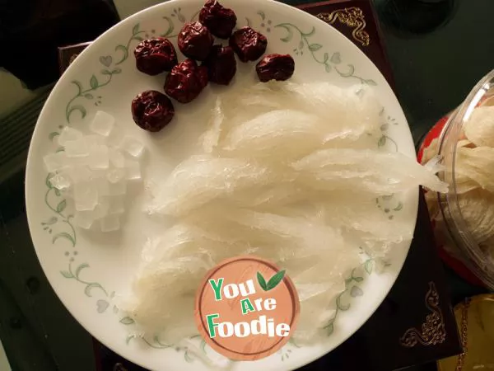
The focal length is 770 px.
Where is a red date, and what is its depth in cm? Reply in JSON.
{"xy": [155, 56], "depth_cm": 46.2}
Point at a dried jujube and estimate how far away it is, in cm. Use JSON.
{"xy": [152, 110], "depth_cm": 46.1}
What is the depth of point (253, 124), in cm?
45.7
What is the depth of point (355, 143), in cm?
46.7
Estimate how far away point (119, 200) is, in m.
0.46
